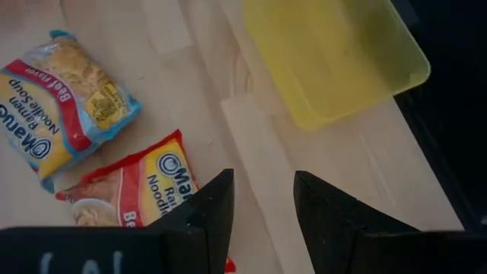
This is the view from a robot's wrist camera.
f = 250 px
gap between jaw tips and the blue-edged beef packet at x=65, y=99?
22.8 cm.
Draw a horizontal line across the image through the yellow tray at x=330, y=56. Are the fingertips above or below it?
Below.
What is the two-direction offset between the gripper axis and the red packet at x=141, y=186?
Left: 10.1 cm, down: 5.7 cm.
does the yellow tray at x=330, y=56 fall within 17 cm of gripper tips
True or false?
False.
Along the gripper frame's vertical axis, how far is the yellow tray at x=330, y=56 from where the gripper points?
Up: 4.8 cm.
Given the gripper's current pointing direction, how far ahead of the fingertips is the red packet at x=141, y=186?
9.0 cm.
